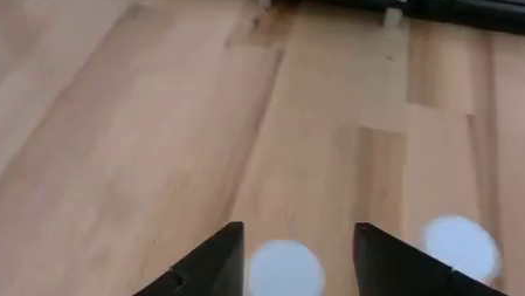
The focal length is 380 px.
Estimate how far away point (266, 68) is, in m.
0.277
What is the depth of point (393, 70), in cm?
27.9
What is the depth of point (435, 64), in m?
0.285
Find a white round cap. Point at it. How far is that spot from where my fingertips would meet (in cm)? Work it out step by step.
Where the fingertips would meet: at (306, 237), depth: about 10.9 cm
White round cap: at (287, 273), depth: about 12.9 cm
Forward = object depth - fingertip depth = 12.9 - 10.9 = 2.0 cm
Right of the fingertips: about -0.5 cm
Down from the fingertips: about 1.6 cm
Straight-line distance = sqrt(forward^2 + right^2 + down^2) = sqrt(2.0^2 + (-0.5)^2 + 1.6^2) = 2.6 cm
